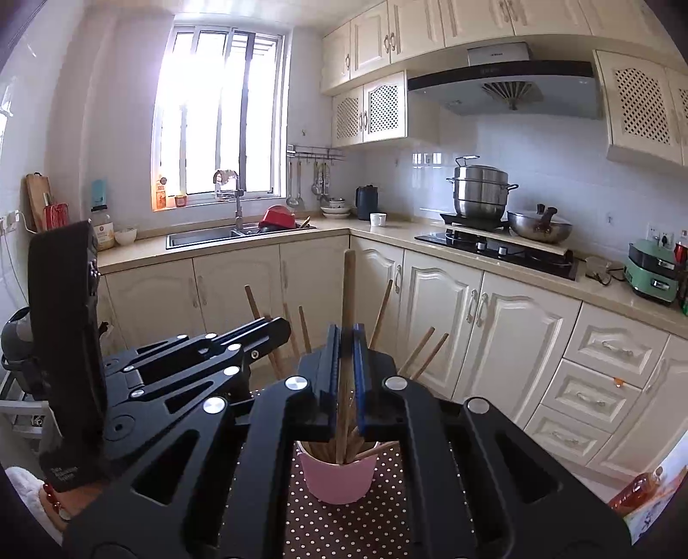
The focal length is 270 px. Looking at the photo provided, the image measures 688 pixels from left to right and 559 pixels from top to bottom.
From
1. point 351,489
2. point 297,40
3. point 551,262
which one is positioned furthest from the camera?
point 297,40

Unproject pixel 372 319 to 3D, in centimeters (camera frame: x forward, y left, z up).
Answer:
(148.5, -15.8, -30.3)

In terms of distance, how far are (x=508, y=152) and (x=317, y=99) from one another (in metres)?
1.385

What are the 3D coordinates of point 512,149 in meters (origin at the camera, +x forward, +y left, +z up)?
(1.159, -0.936, 0.652)

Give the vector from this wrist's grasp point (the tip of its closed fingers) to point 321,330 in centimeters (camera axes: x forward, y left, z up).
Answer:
(140.8, 13.8, -34.5)

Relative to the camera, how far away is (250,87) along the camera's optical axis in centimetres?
149.8

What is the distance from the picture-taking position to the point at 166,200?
4.260 ft

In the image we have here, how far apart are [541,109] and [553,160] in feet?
0.919

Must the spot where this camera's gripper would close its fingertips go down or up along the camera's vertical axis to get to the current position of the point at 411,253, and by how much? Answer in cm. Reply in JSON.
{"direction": "up", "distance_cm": 9.6}

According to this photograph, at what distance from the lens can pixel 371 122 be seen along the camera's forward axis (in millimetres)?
1539

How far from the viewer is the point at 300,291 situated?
4.516 feet

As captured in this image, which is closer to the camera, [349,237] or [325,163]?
[349,237]

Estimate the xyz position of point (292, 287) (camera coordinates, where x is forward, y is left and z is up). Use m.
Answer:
(1.339, 0.268, -0.107)

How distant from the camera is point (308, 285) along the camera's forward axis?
139.7 centimetres

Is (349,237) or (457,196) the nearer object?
(457,196)

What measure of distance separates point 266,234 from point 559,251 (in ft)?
4.240

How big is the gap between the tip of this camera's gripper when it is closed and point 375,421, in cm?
6.1

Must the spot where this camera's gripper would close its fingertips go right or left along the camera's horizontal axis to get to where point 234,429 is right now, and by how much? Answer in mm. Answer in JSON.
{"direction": "left", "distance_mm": 36}

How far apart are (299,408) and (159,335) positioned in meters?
1.222

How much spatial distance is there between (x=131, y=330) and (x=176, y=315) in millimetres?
243

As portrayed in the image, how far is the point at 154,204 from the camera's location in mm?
1246

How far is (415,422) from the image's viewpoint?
0.209 feet

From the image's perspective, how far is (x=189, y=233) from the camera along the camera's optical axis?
129.4 cm

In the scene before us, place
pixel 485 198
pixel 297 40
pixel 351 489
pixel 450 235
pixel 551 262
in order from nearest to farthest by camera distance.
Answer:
pixel 351 489 → pixel 551 262 → pixel 485 198 → pixel 450 235 → pixel 297 40

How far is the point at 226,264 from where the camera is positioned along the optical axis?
43.00 inches

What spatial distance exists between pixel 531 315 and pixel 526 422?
20.53 inches

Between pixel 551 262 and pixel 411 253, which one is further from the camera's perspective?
pixel 411 253
